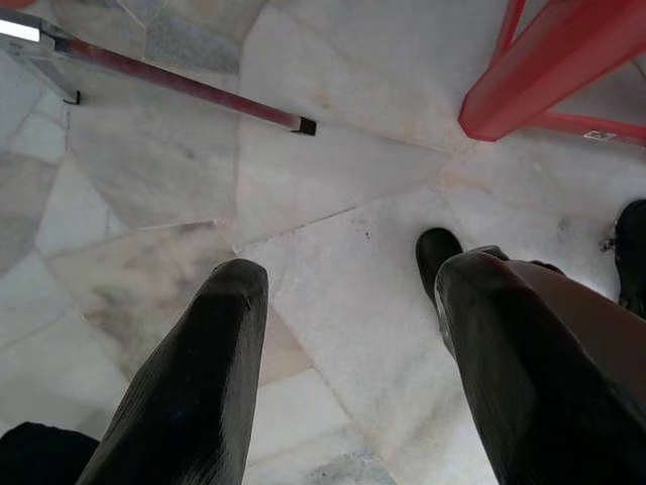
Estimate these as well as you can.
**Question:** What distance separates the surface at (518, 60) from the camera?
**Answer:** 39.6 cm

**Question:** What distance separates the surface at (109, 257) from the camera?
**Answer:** 69.0 cm

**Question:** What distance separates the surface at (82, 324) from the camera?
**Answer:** 71.2 cm

